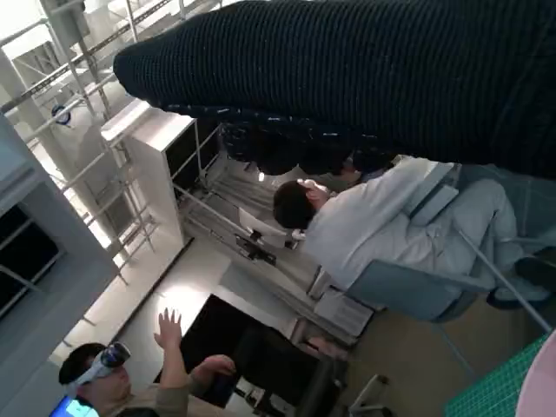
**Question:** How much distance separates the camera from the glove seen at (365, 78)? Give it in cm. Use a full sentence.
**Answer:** The estimated depth of the glove seen at (365, 78) from the camera is 6.4 cm.

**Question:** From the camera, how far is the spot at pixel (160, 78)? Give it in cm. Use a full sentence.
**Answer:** From the lens, the spot at pixel (160, 78) is about 8.0 cm away.

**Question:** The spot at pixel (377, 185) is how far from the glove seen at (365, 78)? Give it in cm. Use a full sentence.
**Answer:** The distance of the glove seen at (365, 78) from the spot at pixel (377, 185) is about 111.4 cm.

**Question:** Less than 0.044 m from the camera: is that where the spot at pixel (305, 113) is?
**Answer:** no

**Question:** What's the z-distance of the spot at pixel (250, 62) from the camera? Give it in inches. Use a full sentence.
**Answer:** Measured from the camera, the spot at pixel (250, 62) is 2.8 in away.

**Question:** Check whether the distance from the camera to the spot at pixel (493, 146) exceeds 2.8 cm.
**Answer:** yes

